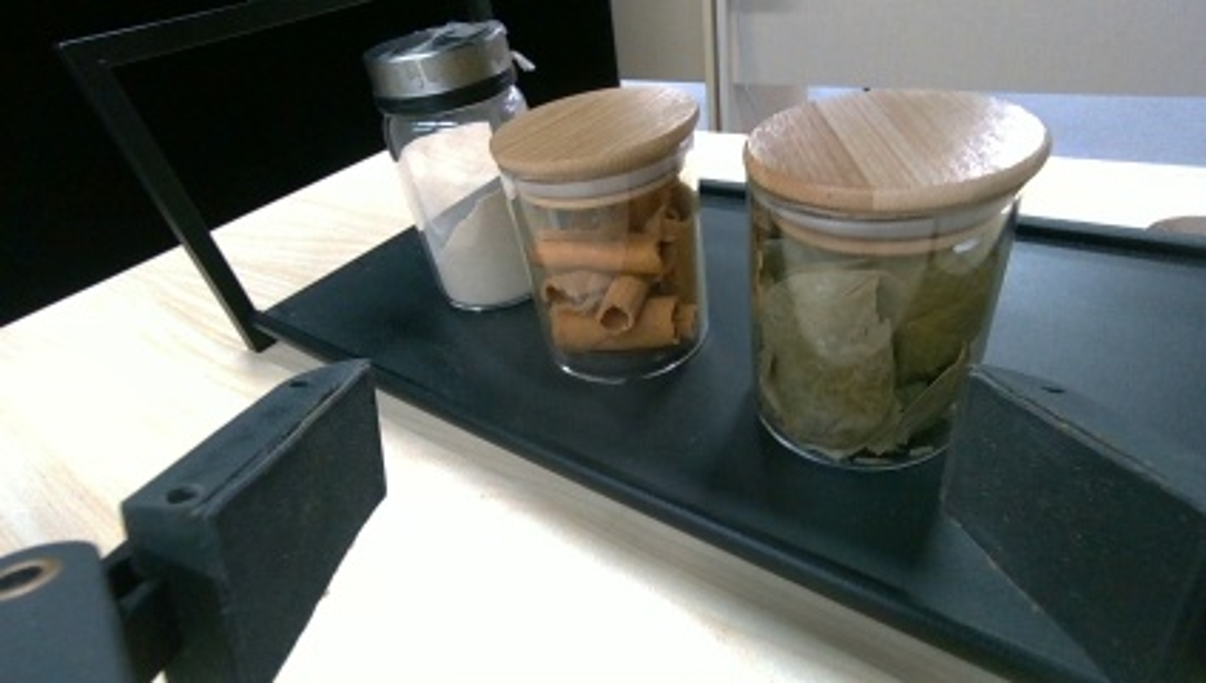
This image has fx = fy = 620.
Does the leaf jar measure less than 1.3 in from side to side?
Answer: No.
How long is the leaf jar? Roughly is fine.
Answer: 4 in.
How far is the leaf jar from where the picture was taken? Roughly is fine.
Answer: 6 in.
